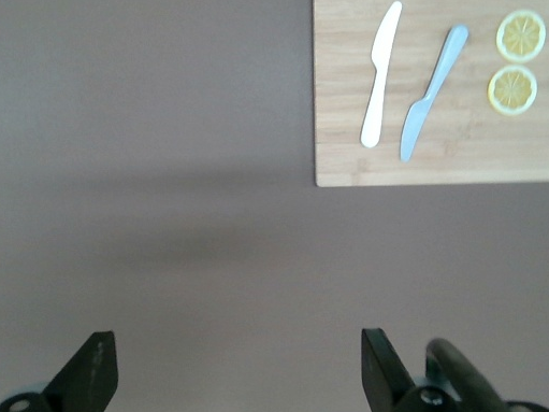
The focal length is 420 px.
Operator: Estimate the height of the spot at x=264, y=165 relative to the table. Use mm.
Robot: About 0 mm.
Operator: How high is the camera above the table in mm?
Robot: About 534 mm.
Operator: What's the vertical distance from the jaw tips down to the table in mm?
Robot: About 381 mm.
